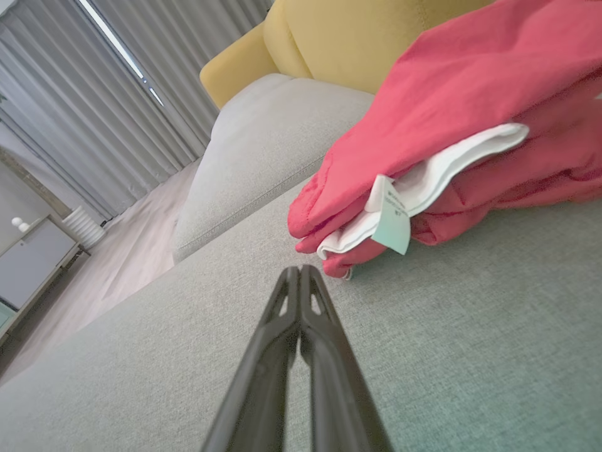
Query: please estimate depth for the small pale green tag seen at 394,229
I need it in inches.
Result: From the lens, the small pale green tag seen at 394,229 is about 6.1 in away.
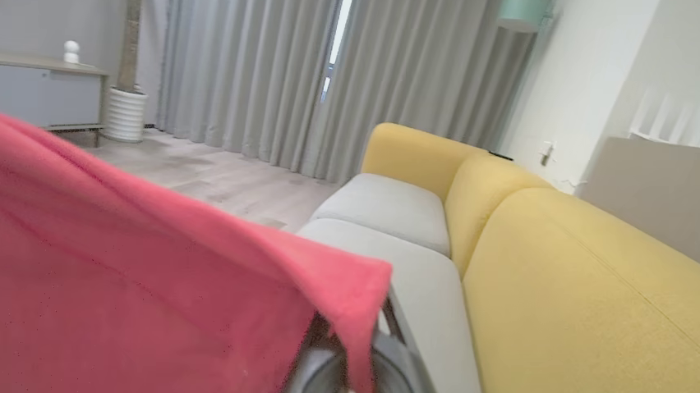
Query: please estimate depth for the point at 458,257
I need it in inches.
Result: From the lens, the point at 458,257 is about 59.5 in away.
